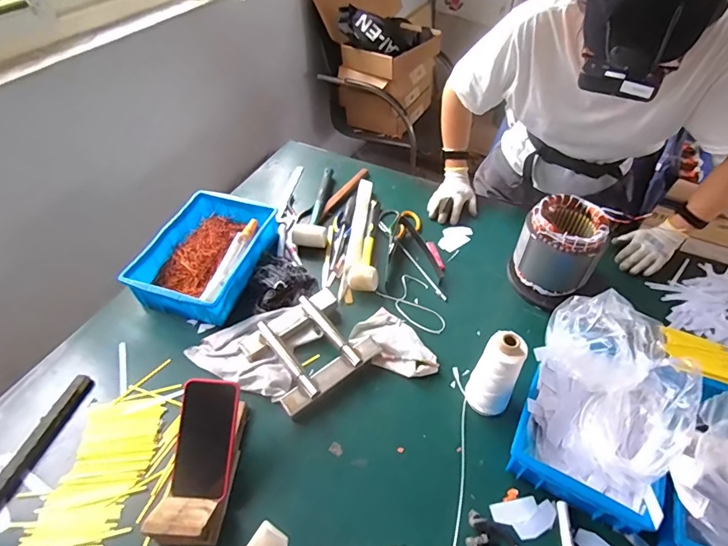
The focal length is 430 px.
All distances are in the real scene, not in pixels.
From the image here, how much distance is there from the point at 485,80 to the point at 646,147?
0.364 metres

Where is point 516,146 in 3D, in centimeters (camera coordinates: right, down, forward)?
(40.3, -33.4, 111.7)

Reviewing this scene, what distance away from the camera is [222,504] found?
62.4 cm

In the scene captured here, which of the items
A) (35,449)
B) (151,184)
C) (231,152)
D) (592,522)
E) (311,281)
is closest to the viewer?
(592,522)

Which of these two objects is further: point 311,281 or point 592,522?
point 311,281

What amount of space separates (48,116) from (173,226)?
489mm

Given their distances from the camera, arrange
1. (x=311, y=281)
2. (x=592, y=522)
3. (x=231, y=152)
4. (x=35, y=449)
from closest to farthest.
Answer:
1. (x=592, y=522)
2. (x=35, y=449)
3. (x=311, y=281)
4. (x=231, y=152)

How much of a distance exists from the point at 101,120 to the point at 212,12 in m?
0.463

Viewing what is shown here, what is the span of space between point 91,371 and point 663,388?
3.124 ft

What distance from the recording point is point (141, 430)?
2.325 ft

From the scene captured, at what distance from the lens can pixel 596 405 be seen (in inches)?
26.70

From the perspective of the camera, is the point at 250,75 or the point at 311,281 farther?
the point at 250,75

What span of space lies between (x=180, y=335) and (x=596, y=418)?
73.0cm

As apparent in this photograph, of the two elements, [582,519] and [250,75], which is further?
[250,75]

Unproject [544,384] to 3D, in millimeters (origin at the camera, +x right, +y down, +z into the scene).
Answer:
(288, 177, 681)

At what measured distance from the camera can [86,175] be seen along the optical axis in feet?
4.212

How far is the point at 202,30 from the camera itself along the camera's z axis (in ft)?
4.403

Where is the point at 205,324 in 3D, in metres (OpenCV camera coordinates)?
(-0.302, 0.097, 0.847)

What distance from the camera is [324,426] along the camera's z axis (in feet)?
2.371

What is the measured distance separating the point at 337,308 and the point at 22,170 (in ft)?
2.926

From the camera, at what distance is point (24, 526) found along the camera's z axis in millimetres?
622

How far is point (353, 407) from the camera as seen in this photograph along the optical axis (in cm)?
74.5

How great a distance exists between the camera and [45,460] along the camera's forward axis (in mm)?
681
